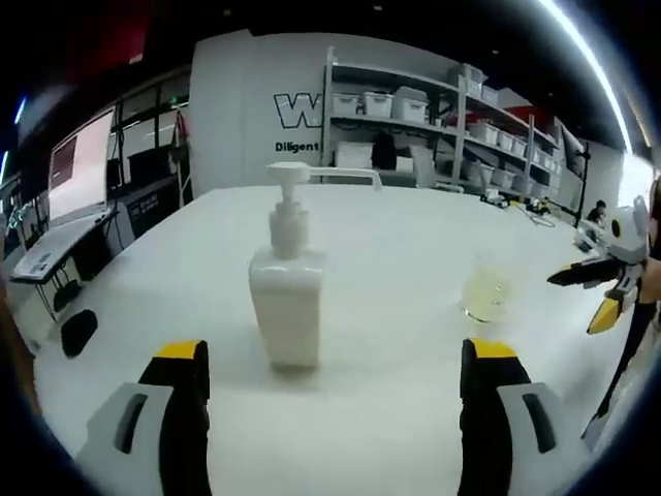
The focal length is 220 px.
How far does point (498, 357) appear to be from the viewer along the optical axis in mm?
69

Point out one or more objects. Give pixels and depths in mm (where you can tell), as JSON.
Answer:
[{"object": "white pump bottle", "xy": [286, 279], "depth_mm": 158}, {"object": "clear plastic cup", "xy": [485, 292]}, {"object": "wide white desk", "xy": [392, 269], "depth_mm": 384}]

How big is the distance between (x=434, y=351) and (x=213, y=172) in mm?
2886

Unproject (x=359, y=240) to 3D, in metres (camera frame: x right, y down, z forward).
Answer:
(0.056, -0.019, 0.491)

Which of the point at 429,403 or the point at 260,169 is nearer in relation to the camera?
the point at 429,403

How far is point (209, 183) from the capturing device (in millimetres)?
2367

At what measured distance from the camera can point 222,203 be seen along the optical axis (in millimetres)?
782

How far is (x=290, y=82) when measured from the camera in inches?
82.53

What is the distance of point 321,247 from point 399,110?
2.186m

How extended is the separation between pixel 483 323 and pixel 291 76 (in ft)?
9.767

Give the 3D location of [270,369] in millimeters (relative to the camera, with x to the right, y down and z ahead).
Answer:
(-68, 127, 198)

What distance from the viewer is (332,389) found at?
18.3cm

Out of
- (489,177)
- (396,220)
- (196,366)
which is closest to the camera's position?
(196,366)

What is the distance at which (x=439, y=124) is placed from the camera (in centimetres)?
214.6

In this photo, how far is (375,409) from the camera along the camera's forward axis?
0.161 meters

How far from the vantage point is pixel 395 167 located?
248.7 cm

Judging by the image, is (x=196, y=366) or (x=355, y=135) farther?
(x=355, y=135)

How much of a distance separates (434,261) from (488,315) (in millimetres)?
184
